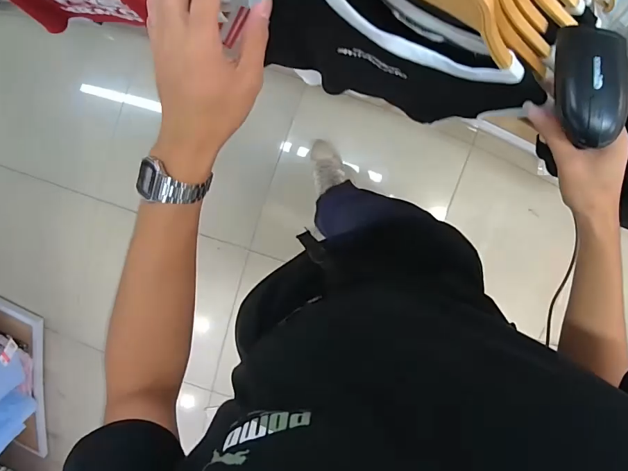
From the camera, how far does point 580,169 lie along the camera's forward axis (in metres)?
0.307

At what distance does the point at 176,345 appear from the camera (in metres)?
0.373

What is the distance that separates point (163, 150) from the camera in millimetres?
306

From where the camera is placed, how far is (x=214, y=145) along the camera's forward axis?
304 millimetres

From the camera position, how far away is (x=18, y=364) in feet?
3.596

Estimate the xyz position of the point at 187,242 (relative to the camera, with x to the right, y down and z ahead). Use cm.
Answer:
(-10.4, 0.5, 34.2)

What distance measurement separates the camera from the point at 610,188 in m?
0.305

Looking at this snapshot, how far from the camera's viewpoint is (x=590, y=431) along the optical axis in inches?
14.13

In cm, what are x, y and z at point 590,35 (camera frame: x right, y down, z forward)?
(22.0, -17.1, 26.7)

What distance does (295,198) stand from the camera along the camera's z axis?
1.286 m

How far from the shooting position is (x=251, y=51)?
0.288 meters
